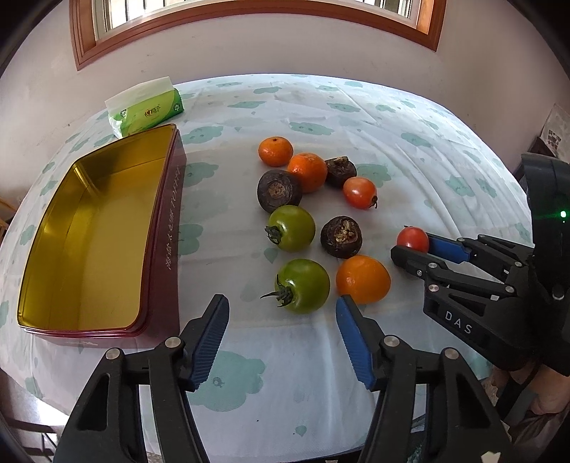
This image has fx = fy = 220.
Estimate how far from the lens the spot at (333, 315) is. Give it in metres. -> 0.151 m
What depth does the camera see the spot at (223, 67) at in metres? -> 0.601 m
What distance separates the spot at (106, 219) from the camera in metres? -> 0.192 m
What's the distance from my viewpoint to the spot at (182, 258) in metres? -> 0.172 m
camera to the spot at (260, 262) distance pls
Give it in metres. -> 0.174 m
